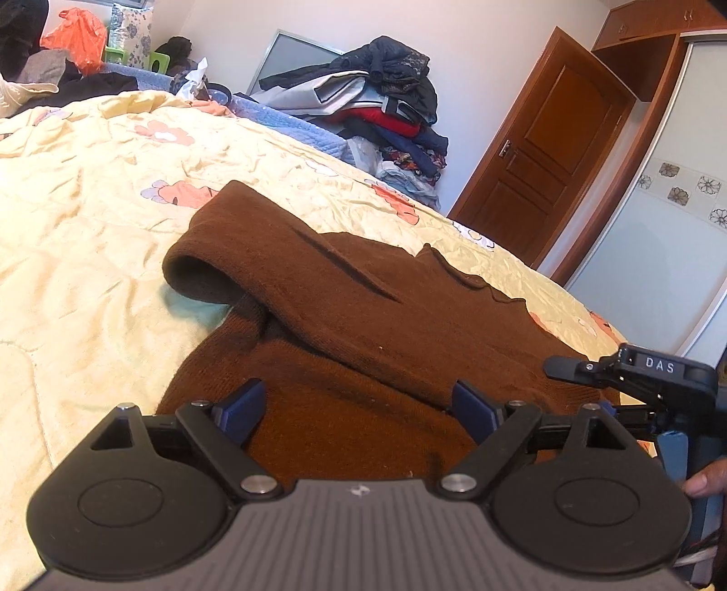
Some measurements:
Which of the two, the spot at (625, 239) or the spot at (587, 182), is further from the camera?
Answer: That's the spot at (587, 182).
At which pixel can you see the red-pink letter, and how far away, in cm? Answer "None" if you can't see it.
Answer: None
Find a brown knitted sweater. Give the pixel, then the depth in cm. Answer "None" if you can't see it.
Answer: (364, 318), 21.7 centimeters
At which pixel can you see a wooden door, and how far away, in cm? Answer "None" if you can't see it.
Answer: (550, 149), 213.3 centimeters
